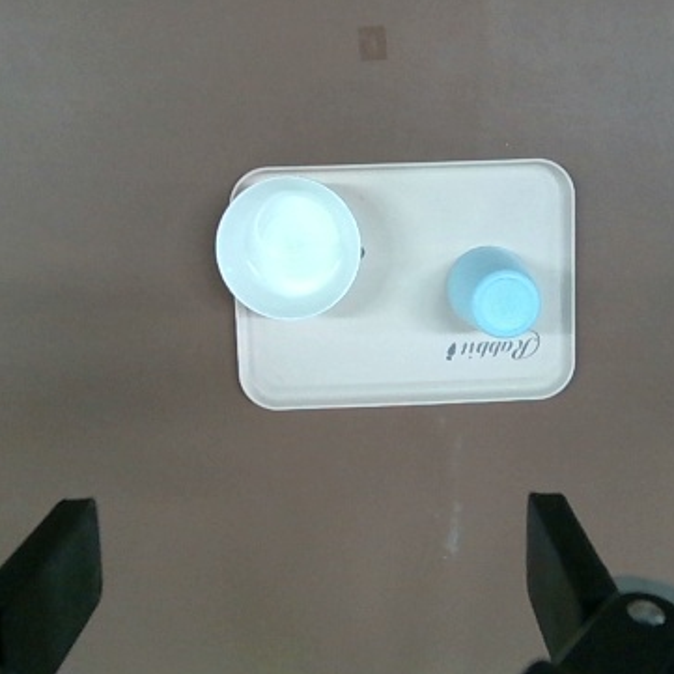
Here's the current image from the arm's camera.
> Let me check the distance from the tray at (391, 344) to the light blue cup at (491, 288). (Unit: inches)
I'd say 5.2 inches.
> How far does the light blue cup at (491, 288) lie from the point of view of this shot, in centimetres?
Approximately 57.2 centimetres.
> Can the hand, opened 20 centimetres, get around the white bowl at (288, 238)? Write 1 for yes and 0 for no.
1
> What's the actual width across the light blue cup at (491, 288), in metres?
Looks like 0.063 metres.
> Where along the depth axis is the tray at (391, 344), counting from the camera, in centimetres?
Estimated at 66.3 centimetres.
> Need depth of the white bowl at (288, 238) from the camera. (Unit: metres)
It's roughly 0.633 metres from the lens.
